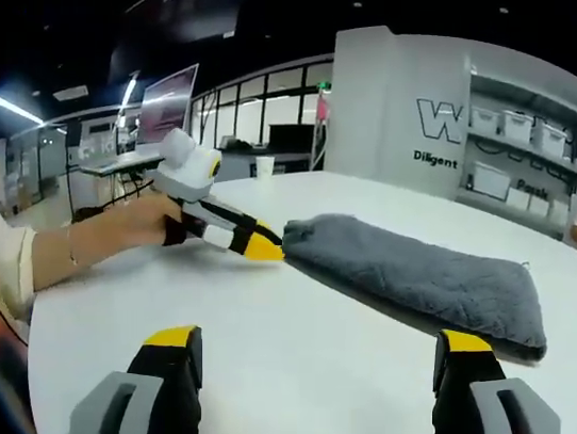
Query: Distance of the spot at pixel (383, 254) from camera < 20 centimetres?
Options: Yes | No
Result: No
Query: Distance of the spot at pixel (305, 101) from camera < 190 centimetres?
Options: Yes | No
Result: No
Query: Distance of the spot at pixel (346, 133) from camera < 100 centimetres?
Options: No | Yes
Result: No
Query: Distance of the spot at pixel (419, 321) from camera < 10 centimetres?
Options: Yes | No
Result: No
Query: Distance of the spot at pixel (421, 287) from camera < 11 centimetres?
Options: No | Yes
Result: No
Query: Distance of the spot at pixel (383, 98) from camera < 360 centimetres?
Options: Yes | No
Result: Yes
